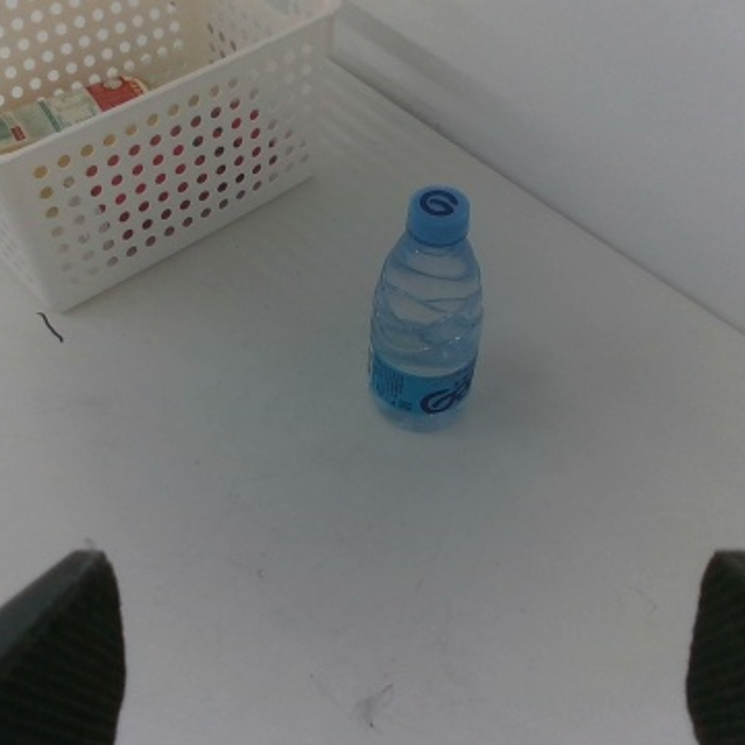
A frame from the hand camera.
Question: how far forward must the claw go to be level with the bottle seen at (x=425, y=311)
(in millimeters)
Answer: 384 mm

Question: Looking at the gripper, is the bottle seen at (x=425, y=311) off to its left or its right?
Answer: right

